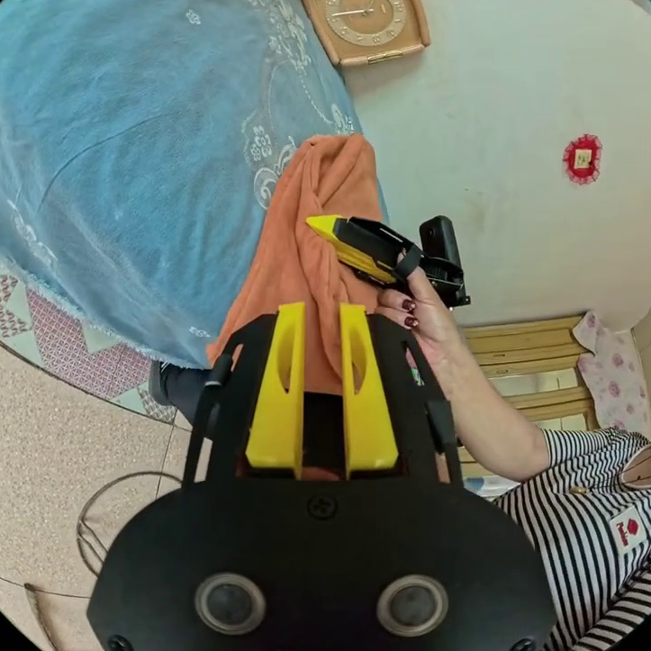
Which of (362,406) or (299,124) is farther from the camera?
(299,124)

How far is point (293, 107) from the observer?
0.36 m

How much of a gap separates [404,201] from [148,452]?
63.39 inches

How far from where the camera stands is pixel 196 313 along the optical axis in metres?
0.22

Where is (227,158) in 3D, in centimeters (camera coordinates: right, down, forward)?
(-10.0, -16.8, 21.1)

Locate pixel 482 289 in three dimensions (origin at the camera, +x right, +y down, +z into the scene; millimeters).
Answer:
(1230, -272, 1748)

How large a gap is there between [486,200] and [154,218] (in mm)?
1533

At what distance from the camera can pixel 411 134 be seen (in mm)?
917

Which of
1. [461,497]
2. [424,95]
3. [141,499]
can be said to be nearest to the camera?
[461,497]

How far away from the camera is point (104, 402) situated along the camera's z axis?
0.53 m

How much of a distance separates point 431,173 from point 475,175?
0.783 feet

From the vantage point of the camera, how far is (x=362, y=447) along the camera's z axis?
66 millimetres

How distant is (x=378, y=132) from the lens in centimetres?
93.6

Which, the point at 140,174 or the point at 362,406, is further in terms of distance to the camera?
the point at 140,174

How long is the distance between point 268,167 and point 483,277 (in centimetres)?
184.9

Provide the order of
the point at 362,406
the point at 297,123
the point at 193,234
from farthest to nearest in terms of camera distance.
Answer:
the point at 297,123 > the point at 193,234 > the point at 362,406

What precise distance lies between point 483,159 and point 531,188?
1.162 ft

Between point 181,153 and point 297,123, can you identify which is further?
point 297,123

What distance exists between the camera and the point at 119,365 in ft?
1.93

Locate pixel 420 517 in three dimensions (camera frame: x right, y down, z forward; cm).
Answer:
(2.1, 4.4, 4.5)

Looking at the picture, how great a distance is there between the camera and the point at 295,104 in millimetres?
365

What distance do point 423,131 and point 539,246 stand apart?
3.653 ft

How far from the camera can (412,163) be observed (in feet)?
3.42
